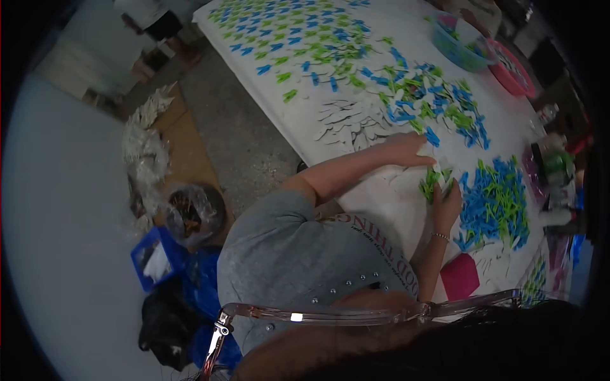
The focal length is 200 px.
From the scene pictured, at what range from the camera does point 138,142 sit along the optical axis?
5.227ft

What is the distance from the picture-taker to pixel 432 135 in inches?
16.87

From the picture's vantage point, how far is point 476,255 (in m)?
0.37

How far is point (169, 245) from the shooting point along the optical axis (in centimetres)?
117.6

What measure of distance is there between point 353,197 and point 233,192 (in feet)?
3.47

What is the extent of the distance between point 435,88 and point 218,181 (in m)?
1.42

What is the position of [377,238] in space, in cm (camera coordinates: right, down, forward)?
(12.0, 6.7, 28.6)

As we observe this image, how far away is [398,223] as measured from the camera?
43.6cm

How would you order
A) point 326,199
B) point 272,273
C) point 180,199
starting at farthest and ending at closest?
point 180,199 → point 326,199 → point 272,273

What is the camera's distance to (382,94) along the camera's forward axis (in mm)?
471

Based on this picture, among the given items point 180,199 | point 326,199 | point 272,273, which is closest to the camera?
point 272,273

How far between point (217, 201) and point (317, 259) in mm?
1145

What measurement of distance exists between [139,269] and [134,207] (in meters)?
0.62

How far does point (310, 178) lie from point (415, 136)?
0.26 metres

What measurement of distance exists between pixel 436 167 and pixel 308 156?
350 millimetres

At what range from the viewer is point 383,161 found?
0.37 metres

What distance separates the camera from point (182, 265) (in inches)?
43.44

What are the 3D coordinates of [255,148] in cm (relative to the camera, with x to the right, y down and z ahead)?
(-31.8, -33.3, 133.1)

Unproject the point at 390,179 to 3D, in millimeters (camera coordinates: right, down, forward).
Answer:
(226, -40, 456)

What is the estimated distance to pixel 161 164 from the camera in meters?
1.45

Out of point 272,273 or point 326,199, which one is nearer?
point 272,273

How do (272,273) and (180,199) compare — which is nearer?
(272,273)
